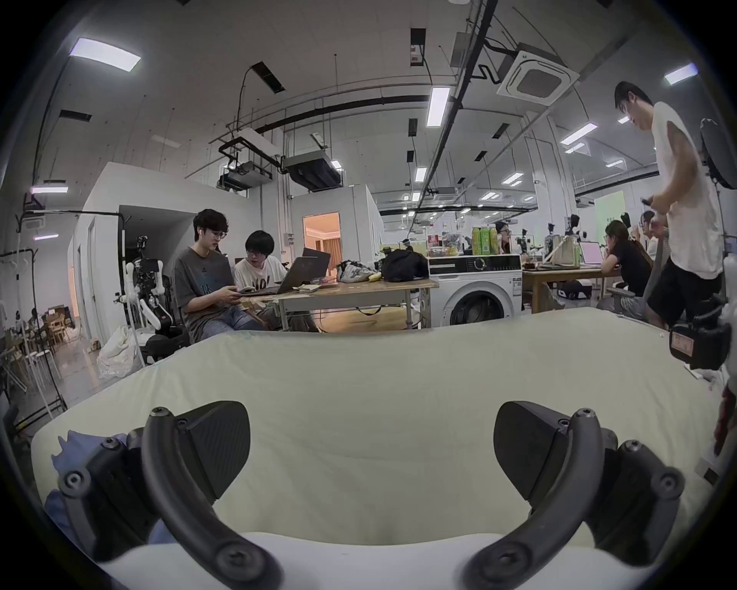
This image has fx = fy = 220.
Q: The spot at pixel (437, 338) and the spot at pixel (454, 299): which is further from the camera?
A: The spot at pixel (454, 299) is the more distant one.
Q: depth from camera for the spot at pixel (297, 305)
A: 1.24 metres from the camera.
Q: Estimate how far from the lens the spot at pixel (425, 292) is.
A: Around 1.20 metres.
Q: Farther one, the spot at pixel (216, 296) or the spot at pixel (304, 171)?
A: The farther one is the spot at pixel (304, 171).
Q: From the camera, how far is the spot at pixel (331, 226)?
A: Close to 6.23 metres.
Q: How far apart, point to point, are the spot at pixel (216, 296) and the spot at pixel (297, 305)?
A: My estimate is 0.50 metres.
